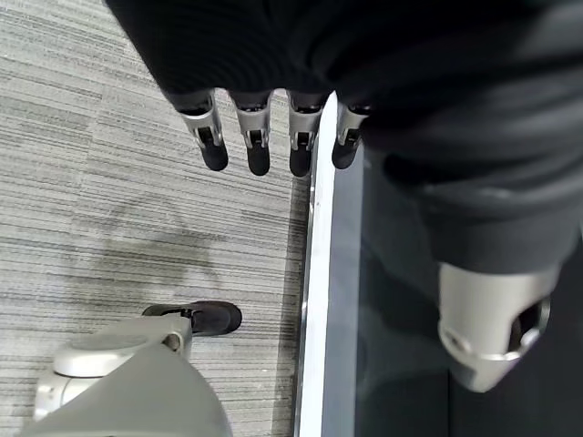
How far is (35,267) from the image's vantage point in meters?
0.51

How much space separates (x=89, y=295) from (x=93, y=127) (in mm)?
330

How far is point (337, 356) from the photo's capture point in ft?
1.69

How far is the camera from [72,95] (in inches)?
22.01

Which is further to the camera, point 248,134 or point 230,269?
point 230,269

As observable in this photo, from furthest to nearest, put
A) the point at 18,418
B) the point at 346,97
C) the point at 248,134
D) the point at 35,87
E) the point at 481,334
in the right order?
the point at 35,87
the point at 18,418
the point at 248,134
the point at 481,334
the point at 346,97

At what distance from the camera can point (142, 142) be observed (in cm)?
59.2

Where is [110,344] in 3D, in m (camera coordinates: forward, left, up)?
(0.247, 0.161, -0.095)

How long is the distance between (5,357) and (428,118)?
0.70m

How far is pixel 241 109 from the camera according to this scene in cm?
15.2

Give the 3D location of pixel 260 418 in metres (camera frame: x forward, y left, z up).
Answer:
(0.603, 0.076, -0.389)

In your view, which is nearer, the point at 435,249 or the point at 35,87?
the point at 435,249

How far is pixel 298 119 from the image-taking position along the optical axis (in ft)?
0.50

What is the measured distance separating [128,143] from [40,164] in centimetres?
15.5

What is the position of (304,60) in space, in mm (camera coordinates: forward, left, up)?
(69, -2, 42)

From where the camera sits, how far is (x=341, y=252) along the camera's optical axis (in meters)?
0.54

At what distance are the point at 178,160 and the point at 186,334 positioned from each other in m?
0.41

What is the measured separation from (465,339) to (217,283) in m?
0.56

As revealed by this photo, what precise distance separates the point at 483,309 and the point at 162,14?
116 mm

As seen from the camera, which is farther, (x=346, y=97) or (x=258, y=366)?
(x=258, y=366)

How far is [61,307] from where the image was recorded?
1.677 ft

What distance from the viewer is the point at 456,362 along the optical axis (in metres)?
0.11

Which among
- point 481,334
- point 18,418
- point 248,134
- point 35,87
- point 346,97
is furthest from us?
point 35,87
